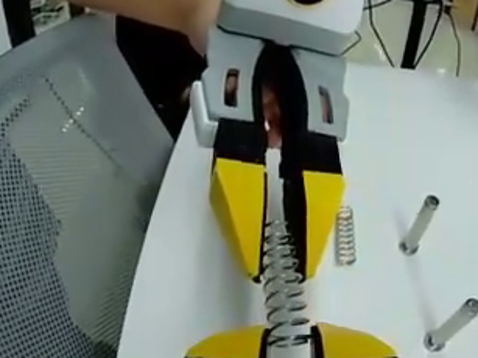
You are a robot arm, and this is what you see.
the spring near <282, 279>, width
1.6 cm.

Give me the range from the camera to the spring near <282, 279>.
13.1 cm.

